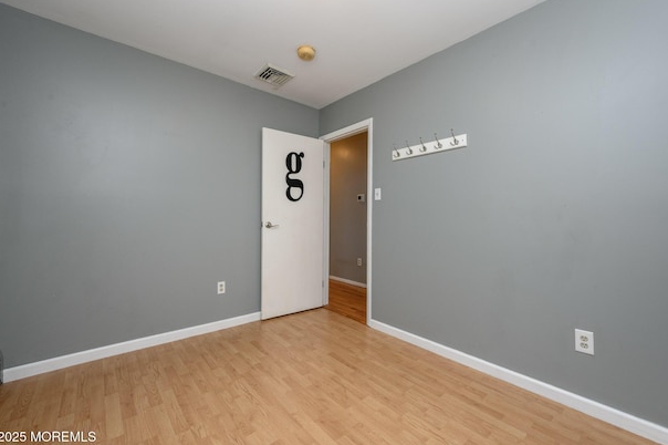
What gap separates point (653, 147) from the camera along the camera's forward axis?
4.34ft

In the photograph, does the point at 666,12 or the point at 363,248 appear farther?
the point at 363,248

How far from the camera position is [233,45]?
221 centimetres

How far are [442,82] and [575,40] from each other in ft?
2.67

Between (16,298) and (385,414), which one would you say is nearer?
(385,414)

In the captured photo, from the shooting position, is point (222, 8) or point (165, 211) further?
point (165, 211)

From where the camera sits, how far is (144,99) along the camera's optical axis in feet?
7.55

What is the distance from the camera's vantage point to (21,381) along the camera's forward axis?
1.82m

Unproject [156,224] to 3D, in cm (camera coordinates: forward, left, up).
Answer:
(234, 151, -1)

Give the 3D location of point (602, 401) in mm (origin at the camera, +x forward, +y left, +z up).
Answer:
(1448, -1465, -973)

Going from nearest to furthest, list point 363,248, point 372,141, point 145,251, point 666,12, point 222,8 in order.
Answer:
point 666,12, point 222,8, point 145,251, point 372,141, point 363,248

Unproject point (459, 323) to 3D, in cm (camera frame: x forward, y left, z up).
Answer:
(205, -96, -77)

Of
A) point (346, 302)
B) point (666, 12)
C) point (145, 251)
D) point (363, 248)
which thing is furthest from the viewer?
point (363, 248)

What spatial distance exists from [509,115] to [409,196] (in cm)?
92

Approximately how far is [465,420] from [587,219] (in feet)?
4.27

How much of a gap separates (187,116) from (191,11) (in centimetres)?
88

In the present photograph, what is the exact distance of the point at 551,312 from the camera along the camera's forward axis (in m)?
1.62

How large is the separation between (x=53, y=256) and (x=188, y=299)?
966mm

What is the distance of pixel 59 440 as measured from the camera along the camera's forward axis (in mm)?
1338

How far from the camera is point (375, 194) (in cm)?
272

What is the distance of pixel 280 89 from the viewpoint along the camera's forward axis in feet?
9.52

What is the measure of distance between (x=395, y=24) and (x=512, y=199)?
1.47m

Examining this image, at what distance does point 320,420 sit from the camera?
1.45m
